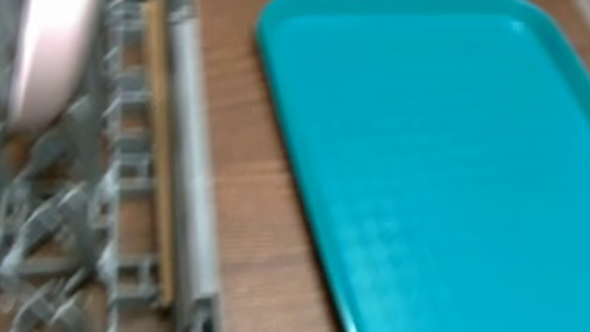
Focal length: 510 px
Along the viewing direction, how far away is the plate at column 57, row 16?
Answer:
20.5 centimetres
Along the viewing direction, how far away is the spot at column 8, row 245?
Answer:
28.4 centimetres
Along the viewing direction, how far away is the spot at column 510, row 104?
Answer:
46.3 centimetres
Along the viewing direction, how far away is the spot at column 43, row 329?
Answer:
26.5 centimetres
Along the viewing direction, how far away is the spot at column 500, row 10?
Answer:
52.8 centimetres
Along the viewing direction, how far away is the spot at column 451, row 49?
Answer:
48.7 centimetres
